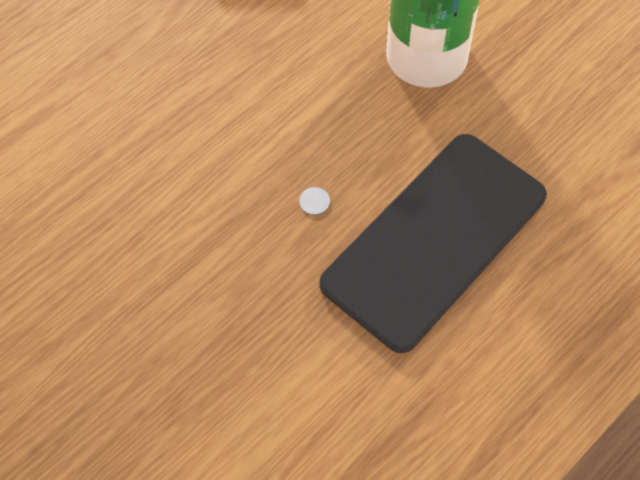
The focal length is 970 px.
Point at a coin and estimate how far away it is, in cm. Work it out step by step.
Location: (314, 201)
Endpoints: (299, 201), (329, 201)
Apparent size = 329 - 299 = 30 px
Real size ≈ 2.0 cm
Distance = focal length * real size / apparent size = 970 * 2.0 / 30 = 64.7 cm
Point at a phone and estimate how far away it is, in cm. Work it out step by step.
Location: (432, 242)
Endpoints: (391, 202), (476, 278)
Apparent size = sqrt((476 - 391)^2 + (278 - 202)^2) = 114 px
Real size ≈ 7.6 cm
Distance = focal length * real size / apparent size = 970 * 7.6 / 114 = 64.7 cm
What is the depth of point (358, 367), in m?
0.604
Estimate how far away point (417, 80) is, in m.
0.693
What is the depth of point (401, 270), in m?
0.624
